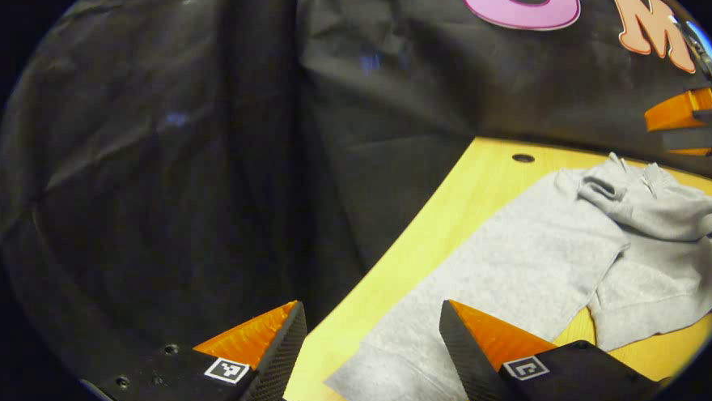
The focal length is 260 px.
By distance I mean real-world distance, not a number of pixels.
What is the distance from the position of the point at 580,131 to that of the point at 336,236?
0.762 metres

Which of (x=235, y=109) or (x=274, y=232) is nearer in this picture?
(x=235, y=109)

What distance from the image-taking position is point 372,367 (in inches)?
6.55

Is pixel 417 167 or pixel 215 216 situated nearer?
pixel 215 216

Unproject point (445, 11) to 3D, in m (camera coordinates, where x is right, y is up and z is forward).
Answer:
(0.197, 0.494, 0.417)

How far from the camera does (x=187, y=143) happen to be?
32.3 cm

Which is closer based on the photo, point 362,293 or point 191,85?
point 362,293

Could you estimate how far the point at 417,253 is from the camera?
29.0 centimetres

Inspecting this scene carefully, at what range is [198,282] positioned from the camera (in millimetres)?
353

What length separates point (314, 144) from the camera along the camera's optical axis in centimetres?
66.0

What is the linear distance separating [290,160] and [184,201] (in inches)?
10.79

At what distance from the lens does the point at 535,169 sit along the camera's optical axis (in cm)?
42.0

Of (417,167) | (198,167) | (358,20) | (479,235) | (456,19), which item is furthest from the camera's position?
(417,167)

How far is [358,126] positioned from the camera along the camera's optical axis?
2.136 feet

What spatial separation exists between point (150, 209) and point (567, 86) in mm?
847

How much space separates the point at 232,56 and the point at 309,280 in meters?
0.619

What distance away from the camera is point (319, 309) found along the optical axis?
0.699 metres

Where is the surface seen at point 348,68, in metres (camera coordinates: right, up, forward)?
(-0.024, 0.369, 0.565)

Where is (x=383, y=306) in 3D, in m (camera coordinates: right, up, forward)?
(0.025, -0.115, 0.228)

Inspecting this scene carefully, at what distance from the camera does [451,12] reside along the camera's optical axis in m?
0.412

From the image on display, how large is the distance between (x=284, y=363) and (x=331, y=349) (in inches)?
4.68

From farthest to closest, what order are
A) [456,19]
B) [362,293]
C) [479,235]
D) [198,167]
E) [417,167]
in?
[417,167], [456,19], [198,167], [479,235], [362,293]

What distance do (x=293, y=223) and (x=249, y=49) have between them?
17.15 inches
